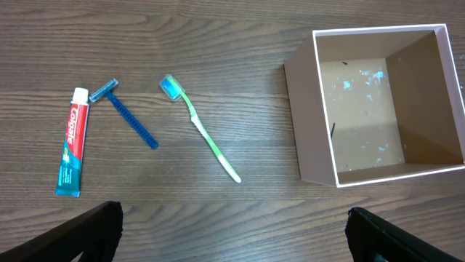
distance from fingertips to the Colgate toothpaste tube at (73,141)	30.2 centimetres
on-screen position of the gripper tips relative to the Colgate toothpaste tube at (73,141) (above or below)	below
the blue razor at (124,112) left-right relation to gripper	left
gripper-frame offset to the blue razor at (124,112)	left by 15.3 centimetres, down by 5.0 centimetres, forward by 23.9 centimetres
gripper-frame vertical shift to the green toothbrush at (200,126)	down by 7.2 centimetres
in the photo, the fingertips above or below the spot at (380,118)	below
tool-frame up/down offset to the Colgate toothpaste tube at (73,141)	down by 7.6 centimetres
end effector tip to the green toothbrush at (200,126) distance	25.4 centimetres
